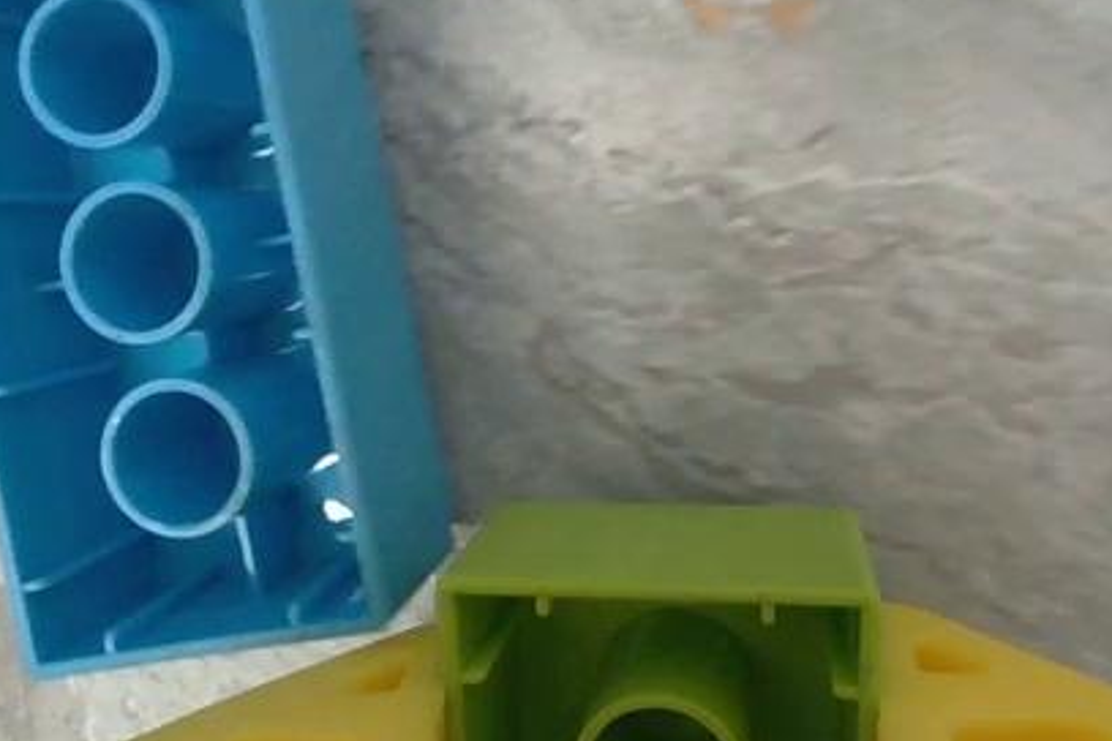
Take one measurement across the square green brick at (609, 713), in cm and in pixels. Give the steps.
Physical size ≈ 2.9 cm
Edge pixels: (451, 713), (873, 713)
Size in pixels = 873 − 451 = 422 px
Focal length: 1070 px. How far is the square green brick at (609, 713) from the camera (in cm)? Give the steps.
Depth = focal length × physical size ÷ size in pixels = 1070 × 2.9 ÷ 422 = 7.4 cm
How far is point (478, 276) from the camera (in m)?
0.104
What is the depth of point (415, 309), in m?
0.105
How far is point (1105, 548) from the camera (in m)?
0.098
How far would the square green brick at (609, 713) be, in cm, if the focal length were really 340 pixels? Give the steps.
Depth = focal length × physical size ÷ size in pixels = 340 × 2.9 ÷ 422 = 2.3 cm
